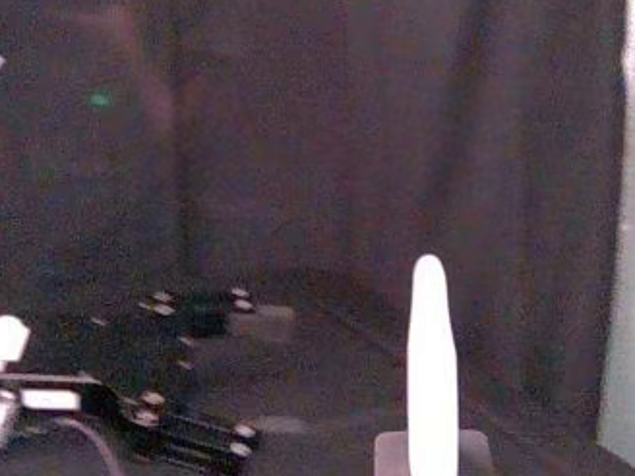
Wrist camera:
deeper of the point at column 242, row 157 and the spoon at column 428, row 384: The point at column 242, row 157.
the point at column 579, row 51 distance from viewpoint: 0.799m.
camera-to-point at column 281, row 165 distance: 0.837m.
the point at column 496, row 122 camera distance: 0.836m.
distance from camera to the point at column 91, row 252: 0.808m.
